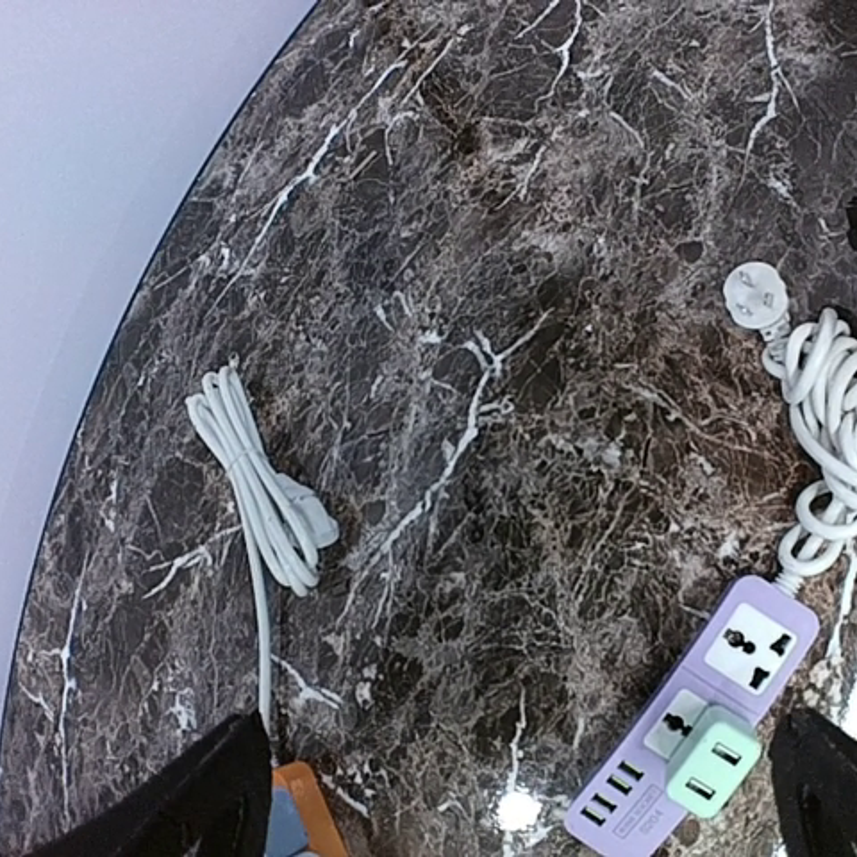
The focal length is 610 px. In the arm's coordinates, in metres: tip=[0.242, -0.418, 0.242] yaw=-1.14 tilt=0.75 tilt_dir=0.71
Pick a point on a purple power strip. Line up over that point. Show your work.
Purple power strip: at (622, 816)
Spot straight below the gripper: (635, 654)
Gap right in the picture ≈ -0.005 m
Gap up in the picture ≈ -0.081 m
Picture right, in the arm's axes = (cos(yaw), sin(yaw)) = (cos(-1.14), sin(-1.14)) = (0.418, -0.909)
Picture up, in the arm's axes = (-sin(yaw), cos(yaw)) = (0.909, 0.418)
Move = gap right · picture right + gap up · picture up = -0.005 · (0.418, -0.909) + (-0.081) · (0.909, 0.418) = (-0.076, -0.029) m
Target = tip + move = (0.242, -0.418) + (-0.076, -0.029) = (0.166, -0.447) m
Length of the move = √((-0.076)² + (-0.029)²) = 0.081 m
Already lined up (within 0.02 m)? 0.081 ≥ 0.02, so no
